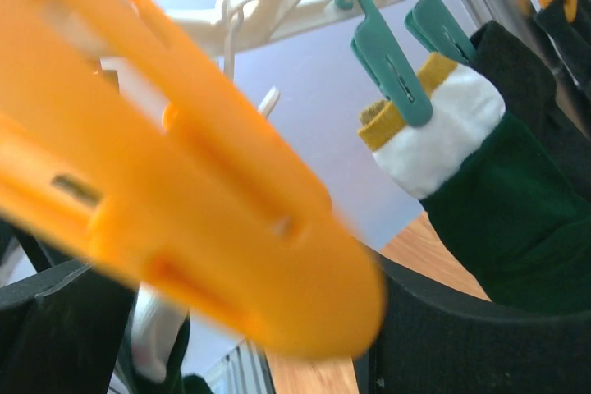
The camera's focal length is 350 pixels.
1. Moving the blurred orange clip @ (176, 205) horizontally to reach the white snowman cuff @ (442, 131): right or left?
Right.
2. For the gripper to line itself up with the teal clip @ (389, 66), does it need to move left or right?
Right.
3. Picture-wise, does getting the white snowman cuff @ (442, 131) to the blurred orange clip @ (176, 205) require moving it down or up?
Down.
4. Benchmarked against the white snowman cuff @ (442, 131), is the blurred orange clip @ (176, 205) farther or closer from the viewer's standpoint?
Closer.
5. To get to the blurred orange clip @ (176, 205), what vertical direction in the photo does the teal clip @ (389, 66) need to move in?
Down.
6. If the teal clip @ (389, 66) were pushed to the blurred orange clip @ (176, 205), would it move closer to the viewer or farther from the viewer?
Closer.
